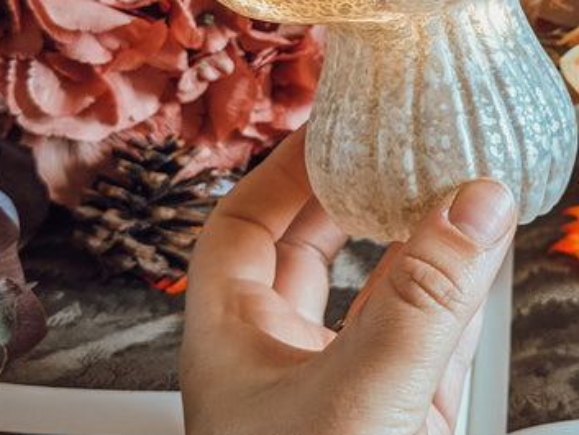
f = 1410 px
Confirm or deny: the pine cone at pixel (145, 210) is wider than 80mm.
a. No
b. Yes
a.
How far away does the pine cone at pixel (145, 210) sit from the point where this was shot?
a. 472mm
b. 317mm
a.
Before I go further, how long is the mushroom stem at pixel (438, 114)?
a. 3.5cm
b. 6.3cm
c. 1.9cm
b.
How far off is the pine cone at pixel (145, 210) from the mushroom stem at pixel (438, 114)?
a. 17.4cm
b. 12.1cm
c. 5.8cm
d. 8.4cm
a.
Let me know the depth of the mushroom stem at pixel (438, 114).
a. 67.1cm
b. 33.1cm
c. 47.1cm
b.
